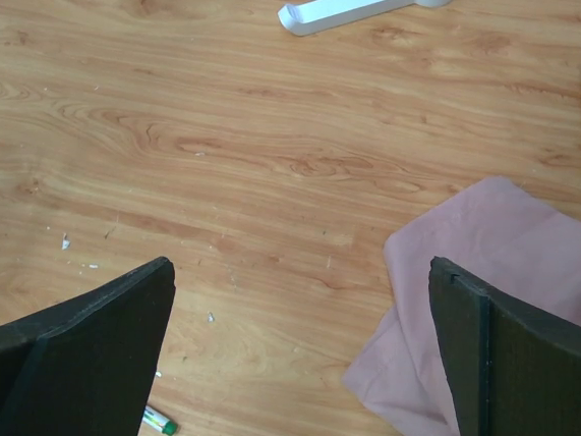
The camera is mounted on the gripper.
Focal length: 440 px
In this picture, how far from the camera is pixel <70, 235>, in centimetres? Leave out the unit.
45.0
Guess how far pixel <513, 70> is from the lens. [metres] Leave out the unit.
0.454
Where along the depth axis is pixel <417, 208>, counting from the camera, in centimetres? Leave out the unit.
41.0
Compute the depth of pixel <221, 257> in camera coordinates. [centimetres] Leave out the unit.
41.9
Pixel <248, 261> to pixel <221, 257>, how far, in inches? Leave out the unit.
1.1
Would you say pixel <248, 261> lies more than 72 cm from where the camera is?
No
